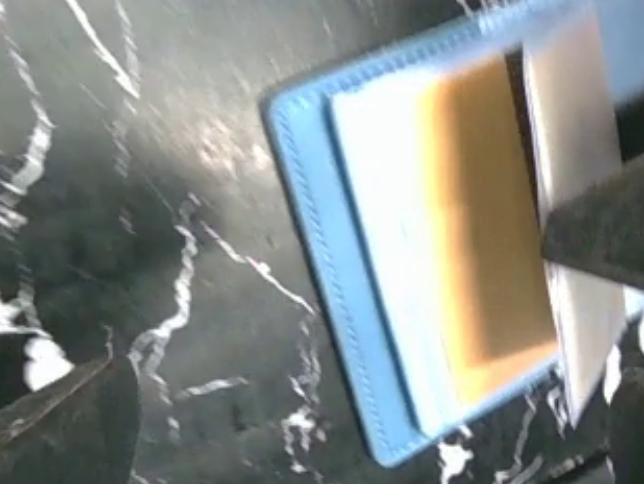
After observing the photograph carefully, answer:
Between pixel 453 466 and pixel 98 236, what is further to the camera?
pixel 453 466

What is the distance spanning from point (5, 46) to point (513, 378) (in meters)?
0.157

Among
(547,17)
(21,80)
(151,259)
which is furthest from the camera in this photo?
(547,17)

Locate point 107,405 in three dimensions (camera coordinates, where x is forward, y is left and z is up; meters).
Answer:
(0.132, 0.031, -0.024)

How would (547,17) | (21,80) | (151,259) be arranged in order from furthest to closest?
(547,17), (151,259), (21,80)

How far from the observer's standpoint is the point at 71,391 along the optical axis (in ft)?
0.415

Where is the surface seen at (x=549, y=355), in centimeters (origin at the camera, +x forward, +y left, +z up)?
(25.3, -6.5, -3.2)

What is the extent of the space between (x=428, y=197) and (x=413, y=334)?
3.6 centimetres

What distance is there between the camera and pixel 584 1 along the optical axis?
0.232 m

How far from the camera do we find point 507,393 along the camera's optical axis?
0.838 feet

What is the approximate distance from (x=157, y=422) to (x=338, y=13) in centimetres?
10.1

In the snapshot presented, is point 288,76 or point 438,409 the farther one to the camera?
point 438,409

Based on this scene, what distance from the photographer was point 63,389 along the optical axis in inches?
5.03

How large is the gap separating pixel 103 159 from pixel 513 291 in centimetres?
11.2

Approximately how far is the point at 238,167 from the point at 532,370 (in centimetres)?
10.8

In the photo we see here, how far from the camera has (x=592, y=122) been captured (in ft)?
0.736

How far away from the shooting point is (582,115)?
22.1 cm

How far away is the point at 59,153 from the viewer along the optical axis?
7.20 inches

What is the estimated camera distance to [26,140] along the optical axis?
0.179 metres

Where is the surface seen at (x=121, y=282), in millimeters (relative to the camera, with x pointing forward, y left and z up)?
(195, 42, -9)

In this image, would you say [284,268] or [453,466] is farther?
[453,466]

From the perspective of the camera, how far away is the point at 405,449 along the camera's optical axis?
0.243 m
